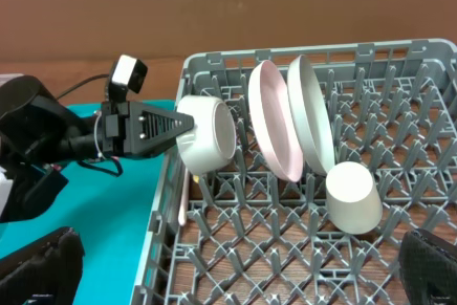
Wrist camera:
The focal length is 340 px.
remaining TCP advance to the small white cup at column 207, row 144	325mm
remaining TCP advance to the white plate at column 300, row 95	336mm
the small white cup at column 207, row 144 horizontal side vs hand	Left
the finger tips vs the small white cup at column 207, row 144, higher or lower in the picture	Lower
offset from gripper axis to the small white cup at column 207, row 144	Left 46mm, down 144mm
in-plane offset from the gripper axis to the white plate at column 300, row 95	Right 74mm, down 79mm
